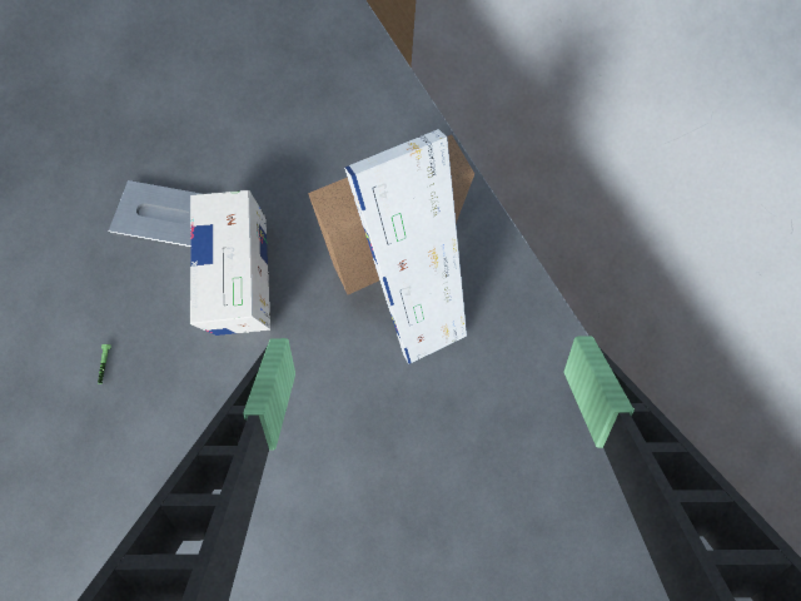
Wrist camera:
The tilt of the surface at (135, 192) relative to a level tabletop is 0°.
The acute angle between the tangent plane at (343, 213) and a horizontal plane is 0°.
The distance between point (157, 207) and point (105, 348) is 13 centimeters.
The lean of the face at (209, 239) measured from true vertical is 90°.
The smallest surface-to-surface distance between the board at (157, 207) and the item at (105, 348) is 10 centimeters.
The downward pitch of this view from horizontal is 75°.
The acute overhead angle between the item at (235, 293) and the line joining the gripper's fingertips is 84°.
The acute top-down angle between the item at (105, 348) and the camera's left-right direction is 90°.
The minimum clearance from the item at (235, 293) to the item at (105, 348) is 9 centimeters.
